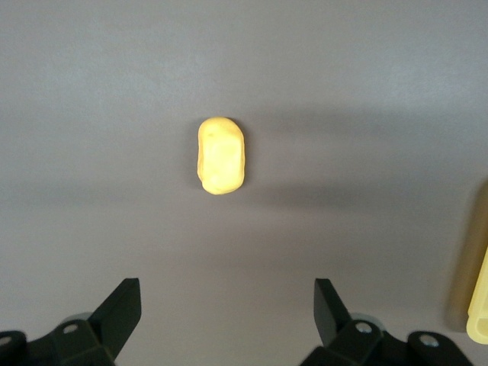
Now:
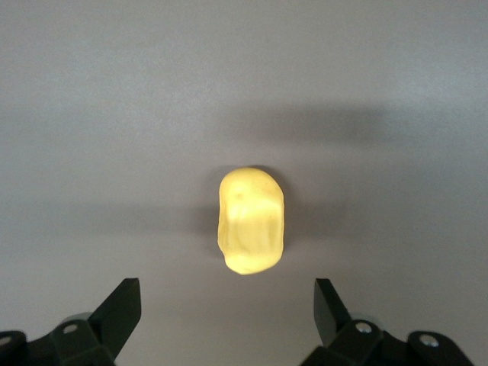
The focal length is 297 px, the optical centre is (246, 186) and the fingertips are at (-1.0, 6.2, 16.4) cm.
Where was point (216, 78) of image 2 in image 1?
[195, 52]
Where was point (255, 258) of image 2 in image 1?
[223, 180]
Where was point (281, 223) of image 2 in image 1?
[242, 155]
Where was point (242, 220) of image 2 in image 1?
[213, 151]
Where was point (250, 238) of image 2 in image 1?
[219, 164]
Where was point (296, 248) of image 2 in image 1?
[256, 180]
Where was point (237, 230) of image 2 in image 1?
[210, 158]
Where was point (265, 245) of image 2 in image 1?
[230, 169]
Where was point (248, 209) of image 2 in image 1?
[218, 143]
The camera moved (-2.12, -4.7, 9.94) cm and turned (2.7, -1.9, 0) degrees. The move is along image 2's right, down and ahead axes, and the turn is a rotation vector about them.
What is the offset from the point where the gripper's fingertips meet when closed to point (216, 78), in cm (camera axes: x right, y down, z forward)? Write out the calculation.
In image 1: (195, 52)
Lens distortion: small
With the camera's turn undone = (195, 52) rotated by (-2.7, 1.9, 0) degrees = (206, 69)
Shift in x = 206 − 216 = -10 px
Pixels from centre = 206 − 246 = -40 px
Depth = (focal length × move right − pixels from centre × move ahead) ÷ shift = (297 × (-2.12) − (-40) × 9.94) ÷ (-10) = (-629.64 − (-397.6)) ÷ (-10) = -232.04 ÷ (-10) = 23.2 cm
Right of the camera = (x − centre x) × depth ÷ focal length = (216 − 246) × 23.2 ÷ 297 = -2.3 cm
Down from the camera = (y − centre y) × depth ÷ focal length = (78 − 186) × 23.2 ÷ 297 = -8.4 cm
From the fingertips = (right, down, depth) − fingertips = (-2.3, -8.4, 23.2) − (-1.0, 6.2, 16.4) = (-1.3, -14.6, 6.8) cm
Between the fingers? no
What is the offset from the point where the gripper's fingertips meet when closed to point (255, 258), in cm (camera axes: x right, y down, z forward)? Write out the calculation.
In image 1: (223, 180)
Lens distortion: small
With the camera's turn undone = (223, 180) rotated by (-2.7, 1.9, 0) degrees = (233, 194)
Shift in y = 194 − 258 = -64 px
Pixels from centre = 194 − 186 = 8 px
Depth = (focal length × move down − pixels from centre × move ahead) ÷ shift = (297 × (-4.7) − 8 × 9.94) ÷ (-64) = (-1395.9 − 79.52) ÷ (-64) = -1475.42 ÷ (-64) = 23.1 cm
Right of the camera = (x − centre x) × depth ÷ focal length = (255 − 246) × 23.1 ÷ 297 = 0.7 cm
Down from the camera = (y − centre y) × depth ÷ focal length = (258 − 186) × 23.1 ÷ 297 = 5.6 cm
From the fingertips = (right, down, depth) − fingertips = (0.7, 5.6, 23.1) − (-1.0, 6.2, 16.4) = (1.7, -0.6, 6.7) cm
Between the fingers? no
